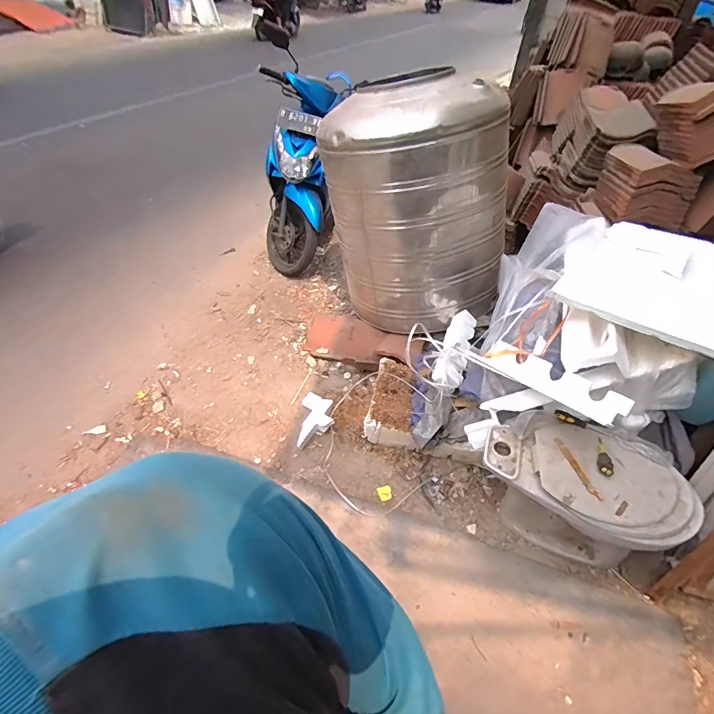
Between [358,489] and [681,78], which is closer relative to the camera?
[358,489]

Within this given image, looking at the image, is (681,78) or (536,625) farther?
(681,78)

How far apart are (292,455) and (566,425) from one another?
1051 mm

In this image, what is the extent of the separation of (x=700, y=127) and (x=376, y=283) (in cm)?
144.9

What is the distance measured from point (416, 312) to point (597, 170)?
1.234 m

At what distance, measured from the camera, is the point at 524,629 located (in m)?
1.270

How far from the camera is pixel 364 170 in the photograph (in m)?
1.651

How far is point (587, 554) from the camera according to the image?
1402 millimetres

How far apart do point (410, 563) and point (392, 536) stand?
107mm

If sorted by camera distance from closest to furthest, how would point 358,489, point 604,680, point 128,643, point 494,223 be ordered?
point 128,643
point 604,680
point 358,489
point 494,223

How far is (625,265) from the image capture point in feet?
4.838

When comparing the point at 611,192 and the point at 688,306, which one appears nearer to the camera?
the point at 688,306

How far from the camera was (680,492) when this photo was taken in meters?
1.200

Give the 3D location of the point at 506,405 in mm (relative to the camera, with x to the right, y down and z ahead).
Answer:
(519, 167, 1401)

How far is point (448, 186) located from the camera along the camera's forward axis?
168.1 centimetres

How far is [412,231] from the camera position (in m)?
1.805

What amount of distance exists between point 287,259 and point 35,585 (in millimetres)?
2614

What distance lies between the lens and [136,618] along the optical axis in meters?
0.141

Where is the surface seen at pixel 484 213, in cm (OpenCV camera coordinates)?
(55.4, -62.6, 175.6)

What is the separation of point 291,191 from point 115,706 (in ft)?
8.346

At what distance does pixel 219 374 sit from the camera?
6.606 ft

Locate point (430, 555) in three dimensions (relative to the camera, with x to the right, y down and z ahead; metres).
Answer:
(0.252, 0.685, 1.391)

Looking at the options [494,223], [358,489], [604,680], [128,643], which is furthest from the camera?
[494,223]
